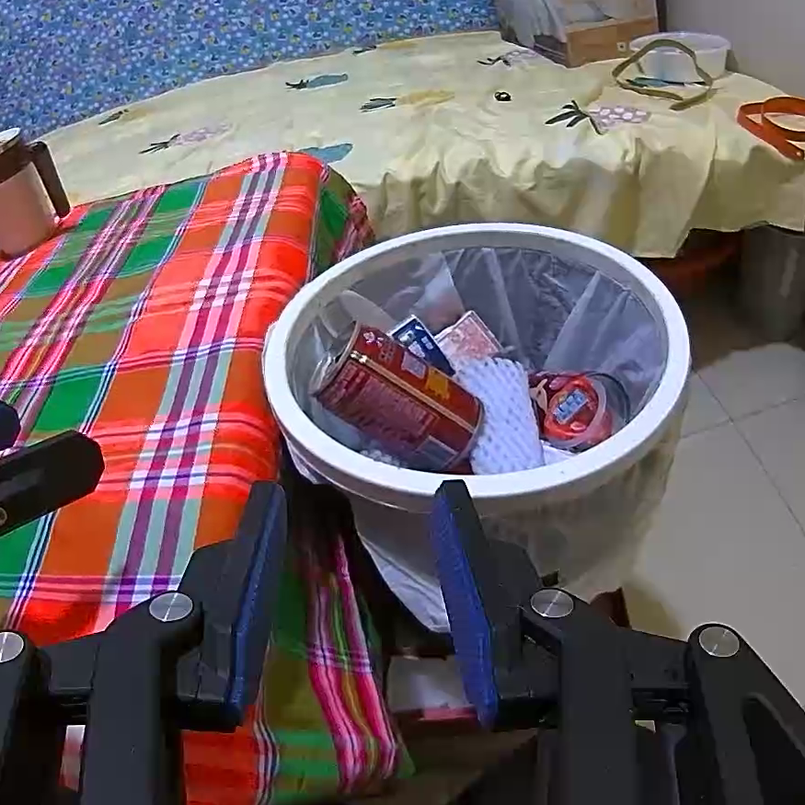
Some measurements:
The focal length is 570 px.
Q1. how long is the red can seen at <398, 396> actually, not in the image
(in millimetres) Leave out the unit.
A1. 89

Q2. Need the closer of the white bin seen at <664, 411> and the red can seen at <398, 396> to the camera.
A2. white bin

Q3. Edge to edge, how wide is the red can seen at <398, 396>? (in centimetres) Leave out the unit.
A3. 5.3

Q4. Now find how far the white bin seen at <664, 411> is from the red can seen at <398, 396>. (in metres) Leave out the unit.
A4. 0.131

